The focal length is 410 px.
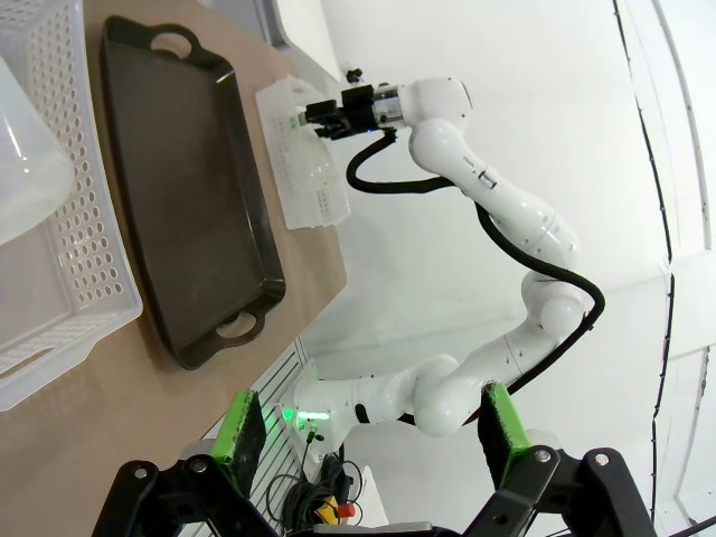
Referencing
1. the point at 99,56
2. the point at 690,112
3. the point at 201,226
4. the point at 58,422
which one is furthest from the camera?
the point at 690,112

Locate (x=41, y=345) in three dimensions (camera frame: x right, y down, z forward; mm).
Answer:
(-217, 49, 217)

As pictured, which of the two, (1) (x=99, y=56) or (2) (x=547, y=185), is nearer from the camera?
(1) (x=99, y=56)

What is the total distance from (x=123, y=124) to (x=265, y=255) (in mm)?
312

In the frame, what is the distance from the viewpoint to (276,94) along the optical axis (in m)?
0.663

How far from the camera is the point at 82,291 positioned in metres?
0.276

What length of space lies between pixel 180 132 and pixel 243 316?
0.845 ft

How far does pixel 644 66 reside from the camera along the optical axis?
1288mm

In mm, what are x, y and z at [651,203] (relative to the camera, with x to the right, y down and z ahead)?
(1300, -313, 1441)

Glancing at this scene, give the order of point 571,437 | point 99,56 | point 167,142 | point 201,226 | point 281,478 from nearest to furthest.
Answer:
point 99,56 < point 167,142 < point 201,226 < point 281,478 < point 571,437

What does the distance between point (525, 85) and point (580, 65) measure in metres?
0.277

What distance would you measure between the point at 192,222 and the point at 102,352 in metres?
0.210

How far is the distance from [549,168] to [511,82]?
387 millimetres

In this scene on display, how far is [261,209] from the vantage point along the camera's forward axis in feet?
1.990

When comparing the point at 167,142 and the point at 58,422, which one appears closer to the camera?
the point at 58,422

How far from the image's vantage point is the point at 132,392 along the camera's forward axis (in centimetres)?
32.6

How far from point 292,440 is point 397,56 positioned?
1436 mm

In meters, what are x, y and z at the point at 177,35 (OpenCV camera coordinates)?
(-0.247, -0.328, 0.451)

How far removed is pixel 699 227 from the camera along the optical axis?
1.410 meters

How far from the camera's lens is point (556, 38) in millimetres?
1339

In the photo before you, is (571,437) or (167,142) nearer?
(167,142)

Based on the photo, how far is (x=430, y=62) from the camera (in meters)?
1.469

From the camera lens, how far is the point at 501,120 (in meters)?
1.490
